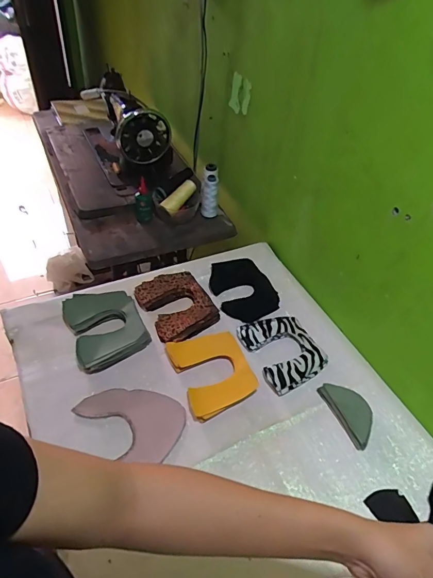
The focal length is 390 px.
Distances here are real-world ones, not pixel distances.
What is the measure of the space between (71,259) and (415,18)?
5.186 ft

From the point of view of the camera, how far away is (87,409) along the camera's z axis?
25.67 inches

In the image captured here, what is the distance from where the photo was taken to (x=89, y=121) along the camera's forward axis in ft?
4.809

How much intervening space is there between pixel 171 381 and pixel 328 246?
0.410 meters

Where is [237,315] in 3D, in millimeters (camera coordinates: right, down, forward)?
(45, 56, 838)

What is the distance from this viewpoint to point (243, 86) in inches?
36.48

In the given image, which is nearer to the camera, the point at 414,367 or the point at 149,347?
the point at 414,367

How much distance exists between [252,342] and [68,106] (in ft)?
4.083

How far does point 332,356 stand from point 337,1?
624mm

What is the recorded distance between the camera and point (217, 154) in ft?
3.744

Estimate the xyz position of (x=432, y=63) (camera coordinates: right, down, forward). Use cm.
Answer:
(28.0, -29.2, 50.9)

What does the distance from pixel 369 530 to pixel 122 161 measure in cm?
105.7

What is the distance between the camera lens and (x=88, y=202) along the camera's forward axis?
1065mm

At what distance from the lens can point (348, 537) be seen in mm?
339

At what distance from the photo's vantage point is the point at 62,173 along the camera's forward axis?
45.34 inches

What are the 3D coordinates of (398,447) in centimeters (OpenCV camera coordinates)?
(30.3, 26.3, 65.3)

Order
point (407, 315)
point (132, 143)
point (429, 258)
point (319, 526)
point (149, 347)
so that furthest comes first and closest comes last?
point (132, 143) > point (149, 347) > point (407, 315) > point (429, 258) > point (319, 526)

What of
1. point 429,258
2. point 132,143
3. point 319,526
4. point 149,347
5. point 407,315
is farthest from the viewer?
point 132,143

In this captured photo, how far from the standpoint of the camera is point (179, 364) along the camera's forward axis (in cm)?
72.4

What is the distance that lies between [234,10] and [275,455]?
3.216ft

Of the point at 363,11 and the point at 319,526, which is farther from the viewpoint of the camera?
the point at 363,11

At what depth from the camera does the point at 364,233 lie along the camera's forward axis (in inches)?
27.54
